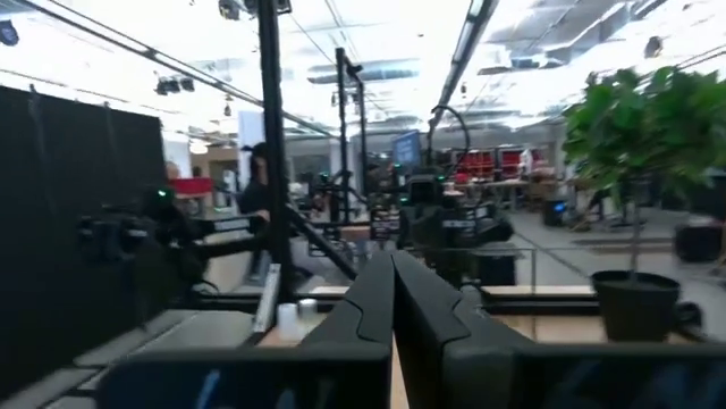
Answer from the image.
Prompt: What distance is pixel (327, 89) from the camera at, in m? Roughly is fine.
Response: 4.1

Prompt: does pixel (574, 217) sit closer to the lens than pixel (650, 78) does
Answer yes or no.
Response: No

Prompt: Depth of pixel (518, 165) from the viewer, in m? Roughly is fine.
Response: 4.0

